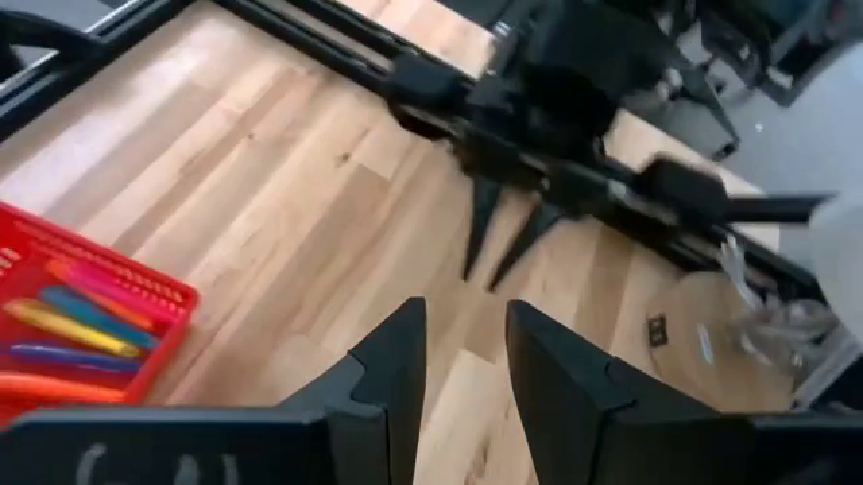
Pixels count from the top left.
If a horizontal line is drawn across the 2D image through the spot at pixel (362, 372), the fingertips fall above it.
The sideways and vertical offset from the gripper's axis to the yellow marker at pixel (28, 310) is 28.9cm left and 8.7cm down.
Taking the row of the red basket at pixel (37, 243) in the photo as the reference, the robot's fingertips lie below it.
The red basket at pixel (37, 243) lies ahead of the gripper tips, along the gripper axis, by 18.5cm.
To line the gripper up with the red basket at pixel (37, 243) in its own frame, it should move 28.7cm left and 4.5cm down.
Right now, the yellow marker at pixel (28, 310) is 34.4cm from the gripper tips.
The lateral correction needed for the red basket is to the left.
